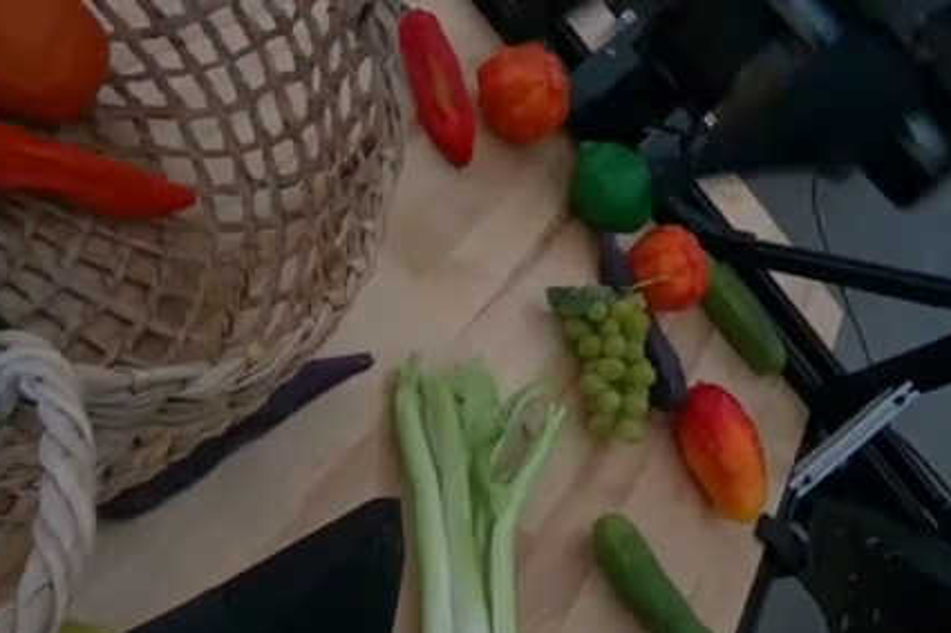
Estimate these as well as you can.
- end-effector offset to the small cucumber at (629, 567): Right: 0.045 m, down: 0.221 m and forward: 0.342 m
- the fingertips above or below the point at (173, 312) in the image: Below
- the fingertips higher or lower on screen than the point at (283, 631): Higher
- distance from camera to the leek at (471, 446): 0.480 m
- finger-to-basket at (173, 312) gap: 0.359 m
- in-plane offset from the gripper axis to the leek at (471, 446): Left: 0.063 m and down: 0.131 m
